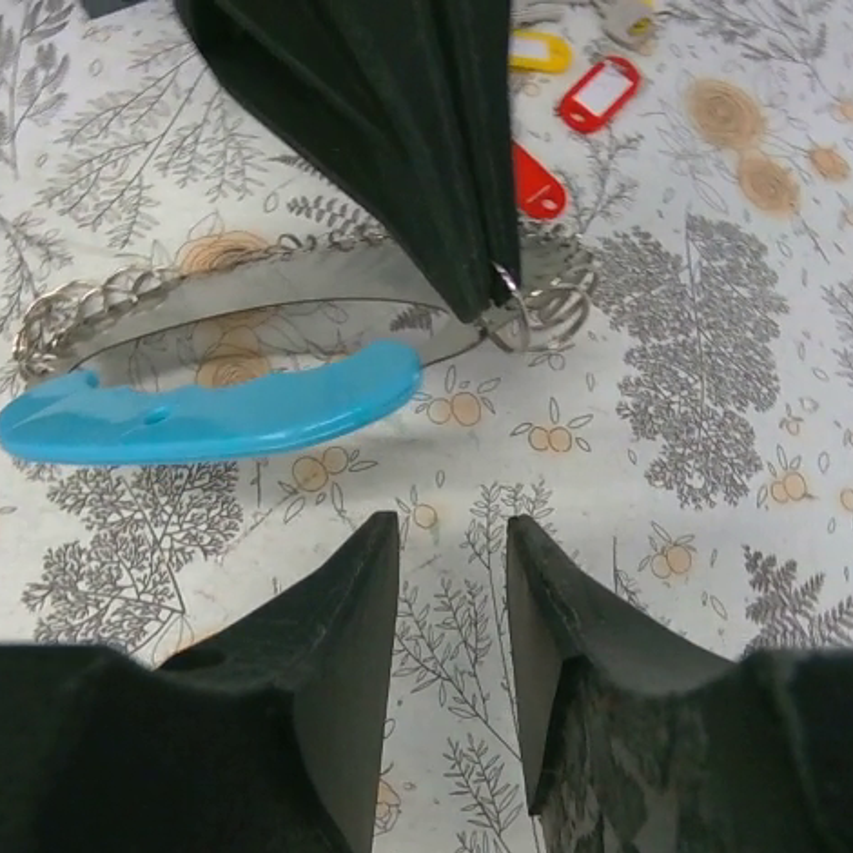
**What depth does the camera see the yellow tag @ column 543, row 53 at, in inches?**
12.4 in

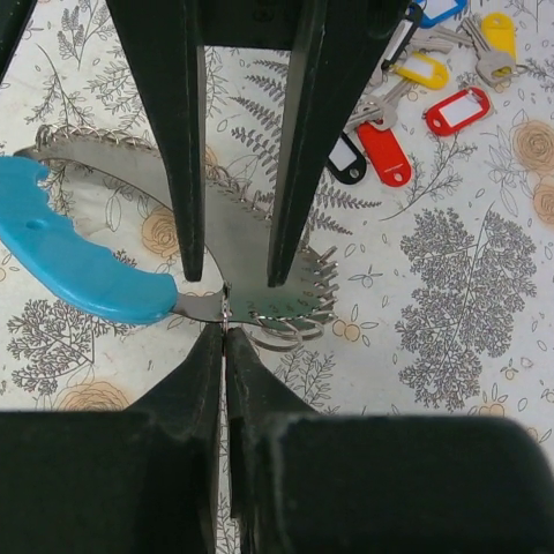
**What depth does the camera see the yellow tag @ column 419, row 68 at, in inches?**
11.6 in

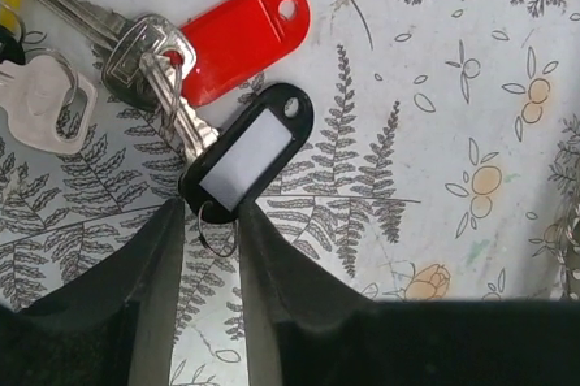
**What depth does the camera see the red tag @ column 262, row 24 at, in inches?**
5.6 in

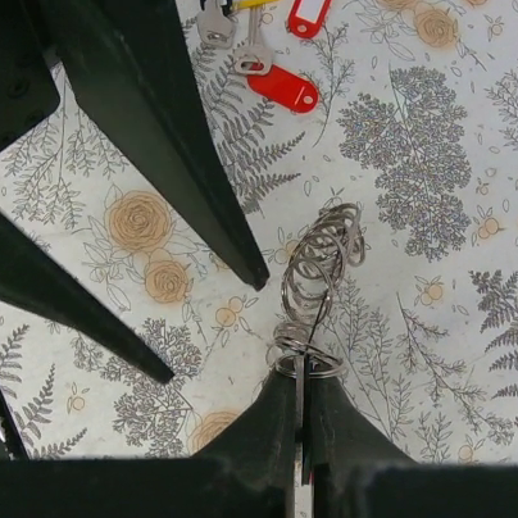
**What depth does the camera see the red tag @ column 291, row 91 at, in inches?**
12.8 in

